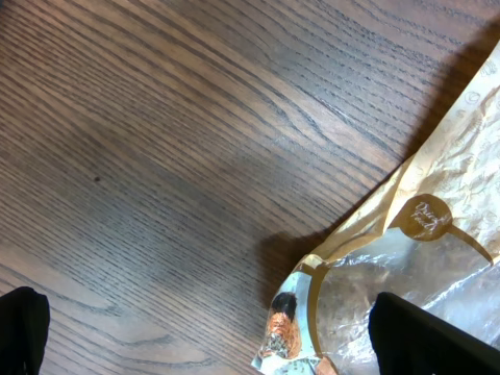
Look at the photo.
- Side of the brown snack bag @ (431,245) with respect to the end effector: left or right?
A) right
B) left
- A)
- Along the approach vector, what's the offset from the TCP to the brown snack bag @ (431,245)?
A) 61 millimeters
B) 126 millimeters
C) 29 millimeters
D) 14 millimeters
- A)
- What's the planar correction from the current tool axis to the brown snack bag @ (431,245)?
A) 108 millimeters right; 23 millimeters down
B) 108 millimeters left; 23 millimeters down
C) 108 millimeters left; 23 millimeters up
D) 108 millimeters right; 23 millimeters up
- A)
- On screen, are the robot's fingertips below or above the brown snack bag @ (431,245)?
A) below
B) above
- A)
